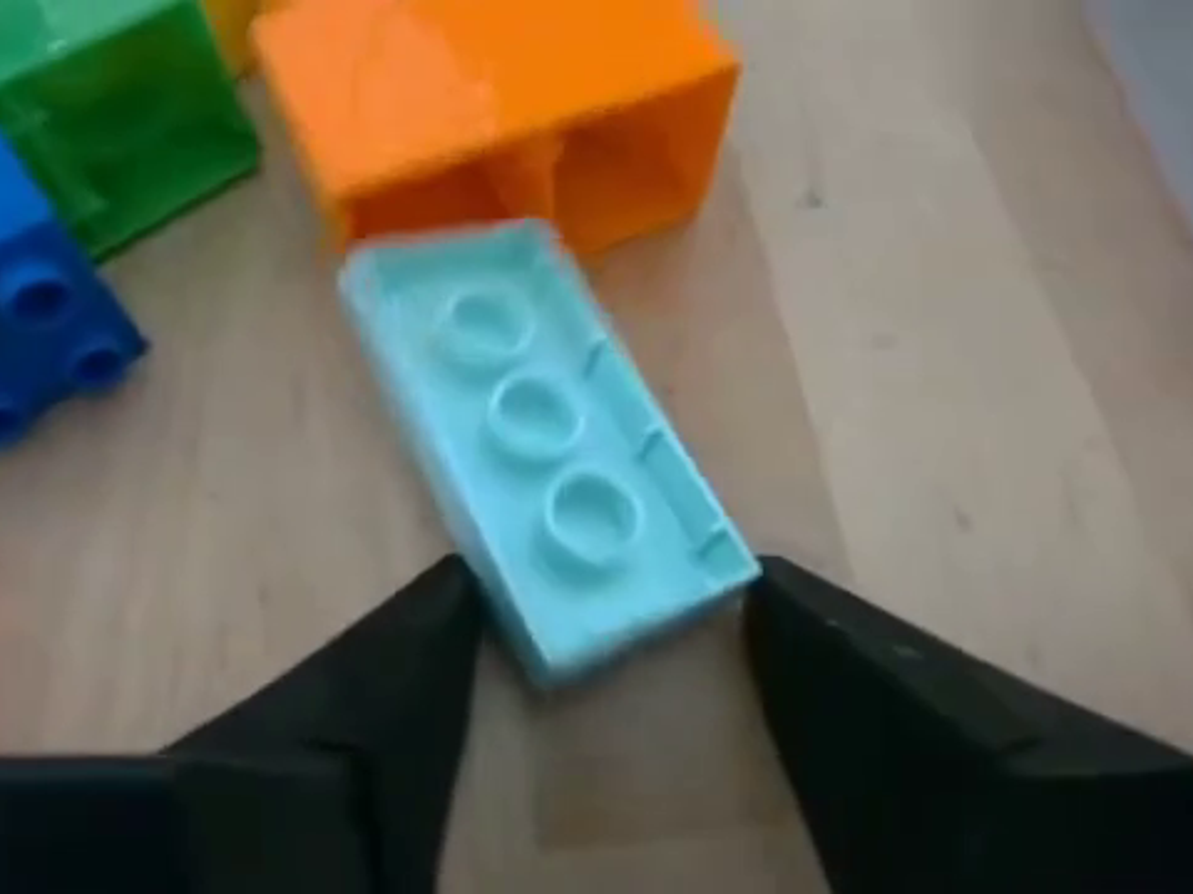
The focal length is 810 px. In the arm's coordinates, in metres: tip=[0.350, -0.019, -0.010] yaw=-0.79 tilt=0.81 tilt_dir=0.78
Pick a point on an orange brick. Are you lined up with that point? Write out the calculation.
Orange brick: at (493, 105)
Where the gripper would land if lowered vertically: (606, 586)
Error right in the picture: about -0.014 m
Error up in the picture: about 0.049 m
Picture right, in the arm's axes = (cos(yaw), sin(yaw)) = (cos(-0.79), sin(-0.79)) = (0.704, -0.710)
Picture up, in the arm's axes = (-sin(yaw), cos(yaw)) = (0.710, 0.704)
Move = error right * picture right + error up * picture up = -0.014 * (0.704, -0.710) + 0.049 * (0.710, 0.704) = (0.025, 0.044) m
Target = tip + move = (0.350, -0.019) + (0.025, 0.044) = (0.375, 0.025) m
Distance to move = sqrt(0.025^2 + 0.044^2) = 0.051 m
Lined up (within 0.02 m)? 0.051 >= 0.02, so no
